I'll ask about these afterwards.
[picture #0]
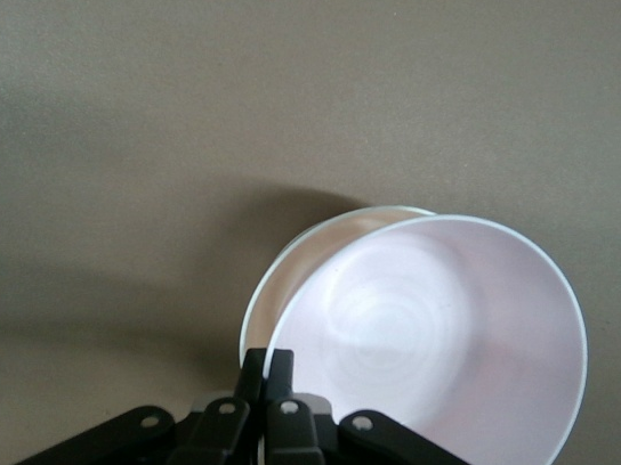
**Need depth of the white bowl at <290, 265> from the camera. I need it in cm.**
Maybe 19.9 centimeters.

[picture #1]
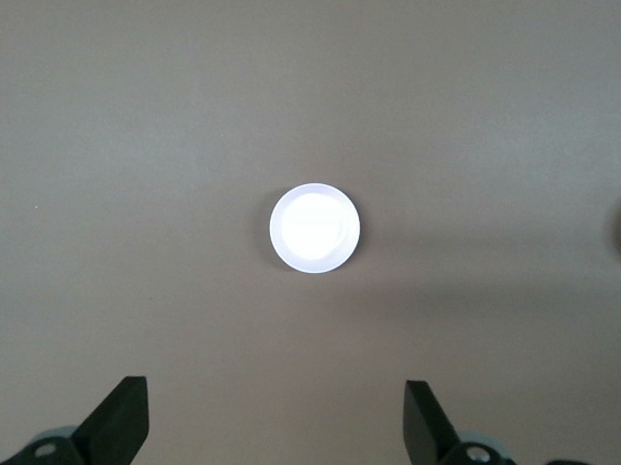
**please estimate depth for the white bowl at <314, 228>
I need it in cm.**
Depth: 61.7 centimeters.

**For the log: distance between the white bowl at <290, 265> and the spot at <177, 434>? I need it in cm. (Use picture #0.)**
Around 9.7 centimeters.

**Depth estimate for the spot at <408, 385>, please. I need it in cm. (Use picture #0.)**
Looks like 20.5 centimeters.

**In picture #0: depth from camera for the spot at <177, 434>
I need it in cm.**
11.2 centimeters, roughly.

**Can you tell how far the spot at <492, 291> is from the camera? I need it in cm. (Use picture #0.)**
That's 18.8 centimeters.

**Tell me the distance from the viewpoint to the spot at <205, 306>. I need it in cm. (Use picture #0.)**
Close to 20.9 centimeters.

